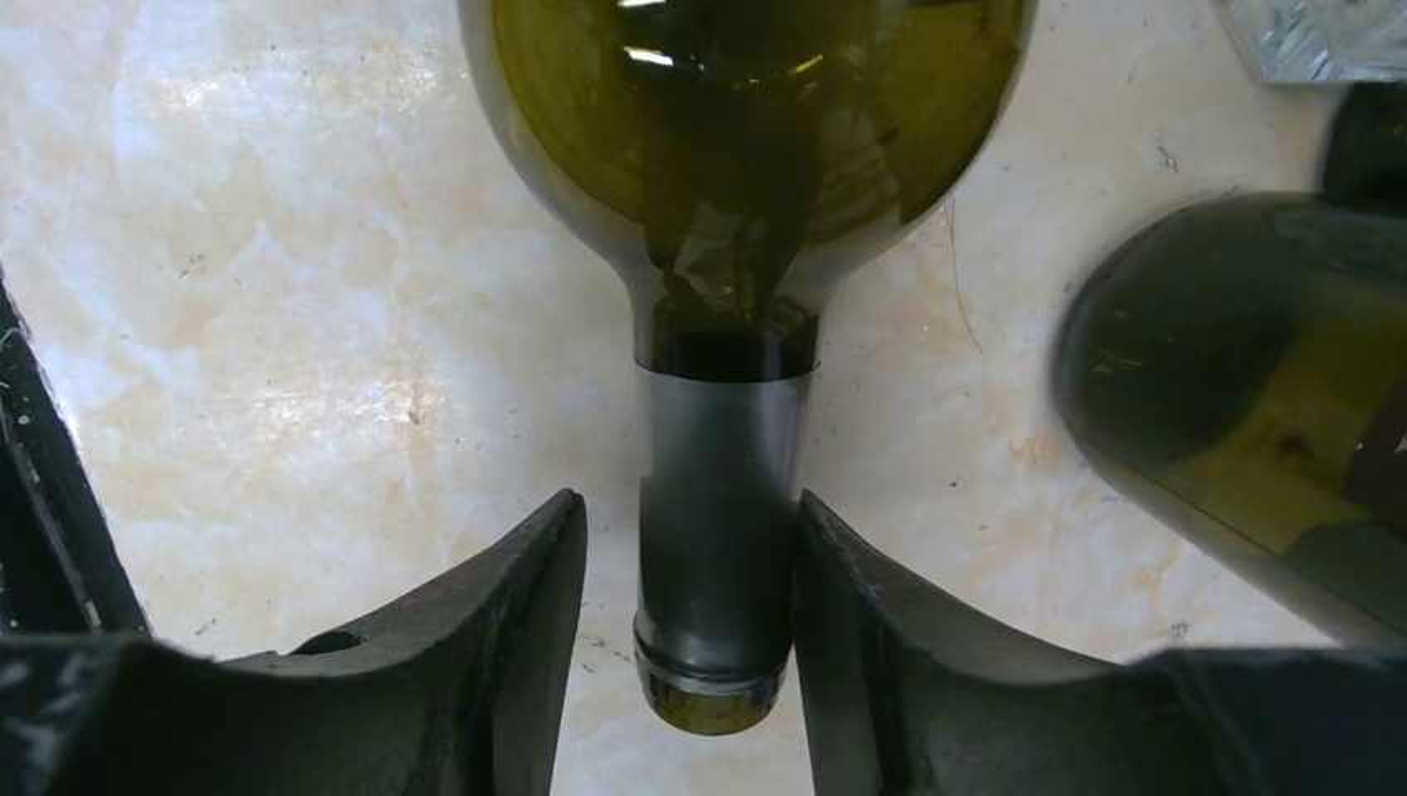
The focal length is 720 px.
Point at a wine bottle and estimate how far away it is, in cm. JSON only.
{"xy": [1233, 344], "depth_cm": 12.1}
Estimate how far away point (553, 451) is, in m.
0.155
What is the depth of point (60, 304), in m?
0.129
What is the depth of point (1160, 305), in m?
0.137
